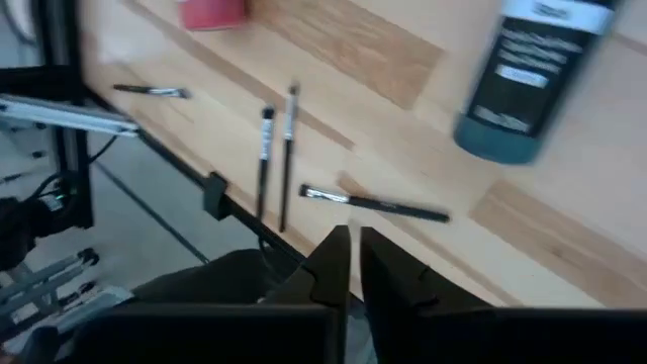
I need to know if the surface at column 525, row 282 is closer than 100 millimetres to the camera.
no

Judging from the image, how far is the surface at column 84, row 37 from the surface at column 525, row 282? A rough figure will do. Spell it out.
five hundred thirty-six millimetres

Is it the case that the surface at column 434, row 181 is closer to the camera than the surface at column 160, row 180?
yes

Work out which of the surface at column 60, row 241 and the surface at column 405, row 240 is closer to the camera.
the surface at column 405, row 240

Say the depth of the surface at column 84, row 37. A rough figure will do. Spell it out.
four hundred three millimetres

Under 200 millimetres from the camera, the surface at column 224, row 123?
no

